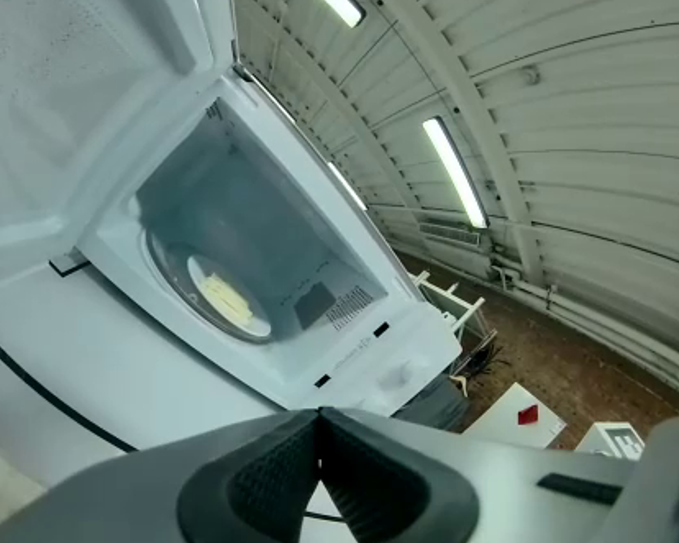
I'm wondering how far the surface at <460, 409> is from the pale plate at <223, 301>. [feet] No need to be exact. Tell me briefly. About 7 ft.
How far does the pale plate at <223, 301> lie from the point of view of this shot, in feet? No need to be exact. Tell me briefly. 1 ft from the camera.
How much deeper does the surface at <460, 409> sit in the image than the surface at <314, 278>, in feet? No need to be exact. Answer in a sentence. The surface at <460, 409> sits 4 ft further back.
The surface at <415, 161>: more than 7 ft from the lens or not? Yes
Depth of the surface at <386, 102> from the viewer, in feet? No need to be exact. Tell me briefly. 9 ft from the camera.
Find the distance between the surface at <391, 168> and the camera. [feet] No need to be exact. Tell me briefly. Estimated at 12 ft.
